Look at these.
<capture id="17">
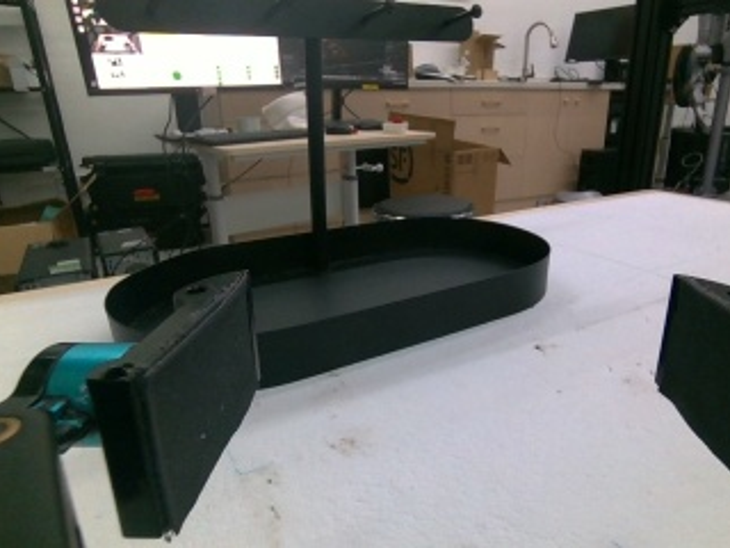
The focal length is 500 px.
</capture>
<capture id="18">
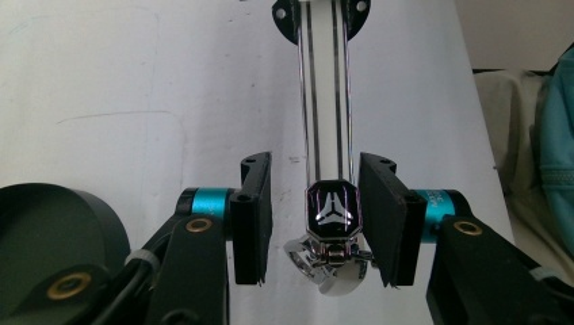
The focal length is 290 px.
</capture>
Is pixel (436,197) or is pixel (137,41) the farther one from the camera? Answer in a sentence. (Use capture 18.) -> Of pixel (436,197) and pixel (137,41), the camera is farther from pixel (137,41).
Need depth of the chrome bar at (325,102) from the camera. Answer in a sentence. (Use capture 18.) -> The chrome bar at (325,102) lies at roughly 10 cm from the camera.
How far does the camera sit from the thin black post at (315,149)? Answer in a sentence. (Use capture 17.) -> The picture puts the thin black post at (315,149) at a depth of 36 cm.
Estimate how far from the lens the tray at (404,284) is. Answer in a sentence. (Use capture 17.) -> The tray at (404,284) has a depth from the camera of 37 cm.
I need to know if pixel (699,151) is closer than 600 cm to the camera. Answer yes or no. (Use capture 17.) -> Yes
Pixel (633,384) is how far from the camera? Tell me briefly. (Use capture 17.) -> Measured from the camera, pixel (633,384) is 23 cm away.
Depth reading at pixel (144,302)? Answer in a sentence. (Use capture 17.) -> The estimated depth of pixel (144,302) from the camera is 33 cm.
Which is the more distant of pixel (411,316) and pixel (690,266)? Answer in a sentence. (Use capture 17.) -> Between pixel (411,316) and pixel (690,266), the object deeper in the scene is pixel (690,266).
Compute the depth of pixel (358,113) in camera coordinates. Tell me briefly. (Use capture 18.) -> Along the camera's viewing axis, pixel (358,113) is 26 cm out.
